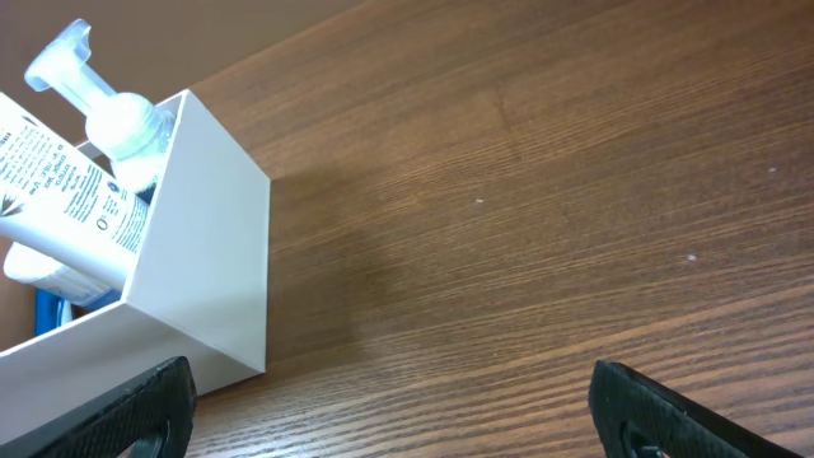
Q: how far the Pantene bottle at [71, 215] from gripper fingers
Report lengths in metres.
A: About 0.200 metres
